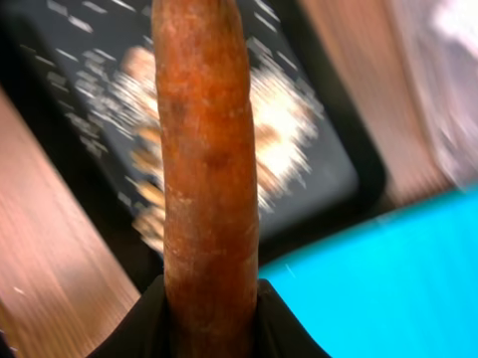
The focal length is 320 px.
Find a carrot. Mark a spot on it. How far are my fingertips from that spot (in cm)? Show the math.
Where the fingertips would meet: pixel (208, 294), depth ≈ 9.5 cm
Carrot: pixel (198, 38), depth ≈ 7.2 cm
Forward = object depth - fingertip depth = 7.2 - 9.5 = -2.3 cm
Right of the fingertips ≈ -0.2 cm
Down from the fingertips ≈ -6.5 cm
Straight-line distance = √(forward² + right² + down²) = √((-2.3)² + (-0.2)² + (-6.5)²) = 6.9 cm
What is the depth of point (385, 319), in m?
0.259
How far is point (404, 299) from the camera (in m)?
0.253
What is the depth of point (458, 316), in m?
0.252
